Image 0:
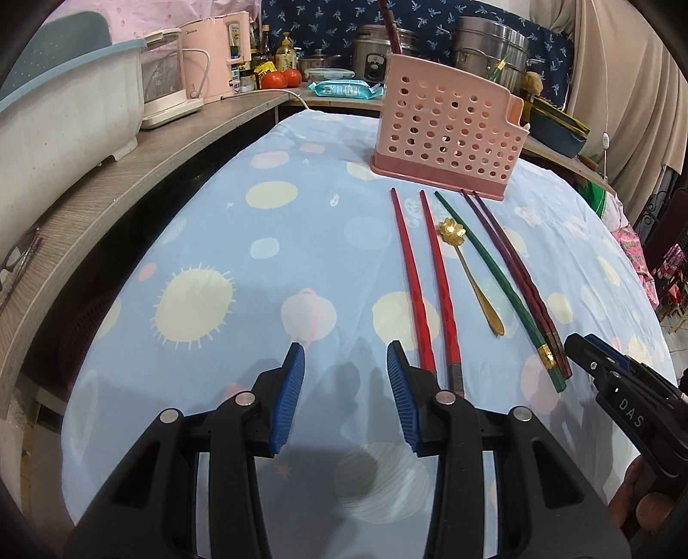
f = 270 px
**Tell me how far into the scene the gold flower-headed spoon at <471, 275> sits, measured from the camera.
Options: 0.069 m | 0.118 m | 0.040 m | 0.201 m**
0.201 m

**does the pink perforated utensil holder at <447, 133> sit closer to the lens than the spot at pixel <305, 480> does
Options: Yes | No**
No

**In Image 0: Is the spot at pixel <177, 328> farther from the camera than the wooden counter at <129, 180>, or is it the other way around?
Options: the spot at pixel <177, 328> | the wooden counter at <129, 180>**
the wooden counter at <129, 180>

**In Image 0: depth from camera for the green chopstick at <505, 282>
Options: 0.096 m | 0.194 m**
0.194 m

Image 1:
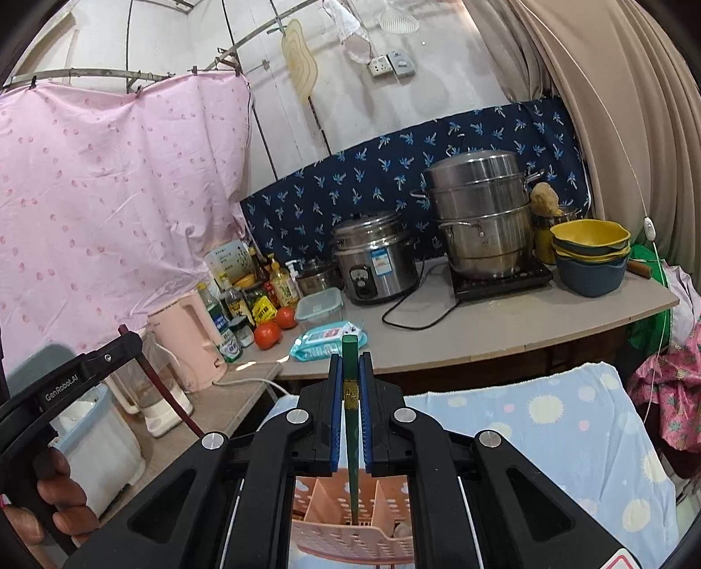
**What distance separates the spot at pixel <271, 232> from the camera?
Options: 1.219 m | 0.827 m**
1.219 m

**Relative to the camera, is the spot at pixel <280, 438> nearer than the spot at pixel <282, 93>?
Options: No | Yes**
Yes

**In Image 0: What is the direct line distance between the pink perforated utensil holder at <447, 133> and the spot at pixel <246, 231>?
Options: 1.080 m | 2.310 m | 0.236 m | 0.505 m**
0.236 m

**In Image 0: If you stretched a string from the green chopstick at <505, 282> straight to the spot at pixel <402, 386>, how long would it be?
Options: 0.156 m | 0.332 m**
0.156 m

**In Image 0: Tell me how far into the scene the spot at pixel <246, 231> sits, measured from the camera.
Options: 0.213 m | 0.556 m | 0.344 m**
0.213 m

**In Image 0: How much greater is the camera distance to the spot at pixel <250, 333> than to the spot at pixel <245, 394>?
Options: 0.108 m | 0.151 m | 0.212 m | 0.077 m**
0.077 m

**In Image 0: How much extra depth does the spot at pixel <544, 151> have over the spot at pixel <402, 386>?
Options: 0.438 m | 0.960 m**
0.438 m

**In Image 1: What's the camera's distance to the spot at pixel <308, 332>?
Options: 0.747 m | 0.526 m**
0.747 m

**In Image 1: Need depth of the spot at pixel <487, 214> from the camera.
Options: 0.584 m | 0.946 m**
0.584 m

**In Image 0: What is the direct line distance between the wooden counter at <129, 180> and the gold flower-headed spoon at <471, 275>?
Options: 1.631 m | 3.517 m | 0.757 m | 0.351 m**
0.351 m

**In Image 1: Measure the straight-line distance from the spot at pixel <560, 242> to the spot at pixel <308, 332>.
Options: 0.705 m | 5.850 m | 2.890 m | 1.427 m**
0.705 m

